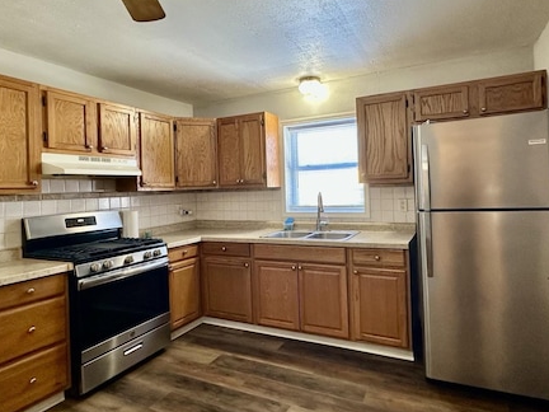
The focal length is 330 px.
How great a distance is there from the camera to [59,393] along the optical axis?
238cm

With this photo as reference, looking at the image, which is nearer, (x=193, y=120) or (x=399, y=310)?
(x=399, y=310)

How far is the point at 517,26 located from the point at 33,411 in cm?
411

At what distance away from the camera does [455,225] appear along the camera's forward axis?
210 cm

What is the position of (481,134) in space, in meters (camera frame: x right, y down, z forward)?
(1.33, -0.46, 2.01)

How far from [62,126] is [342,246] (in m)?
2.38

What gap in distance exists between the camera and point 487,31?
2.26m

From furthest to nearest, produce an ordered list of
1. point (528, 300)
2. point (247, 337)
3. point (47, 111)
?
point (247, 337), point (47, 111), point (528, 300)

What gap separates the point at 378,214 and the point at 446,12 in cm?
183

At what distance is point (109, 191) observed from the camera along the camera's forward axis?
3.31 m

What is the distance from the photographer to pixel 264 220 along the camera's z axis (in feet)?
12.8

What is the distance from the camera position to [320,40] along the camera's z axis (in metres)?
2.42

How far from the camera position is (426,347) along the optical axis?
2265 millimetres

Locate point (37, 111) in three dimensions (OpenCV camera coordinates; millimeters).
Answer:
(-1670, -682, 2469)

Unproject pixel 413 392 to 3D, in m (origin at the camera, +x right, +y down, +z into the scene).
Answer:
(0.94, 1.23, 2.22)

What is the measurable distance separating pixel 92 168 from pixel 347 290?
2.27 meters

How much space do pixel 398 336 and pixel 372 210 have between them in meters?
1.19

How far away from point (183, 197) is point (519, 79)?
141 inches

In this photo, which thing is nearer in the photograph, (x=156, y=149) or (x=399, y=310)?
(x=399, y=310)

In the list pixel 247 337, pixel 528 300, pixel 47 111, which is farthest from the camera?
pixel 247 337

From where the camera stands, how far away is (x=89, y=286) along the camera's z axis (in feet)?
7.87

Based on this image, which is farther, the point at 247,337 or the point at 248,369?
the point at 247,337

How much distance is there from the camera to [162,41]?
246cm
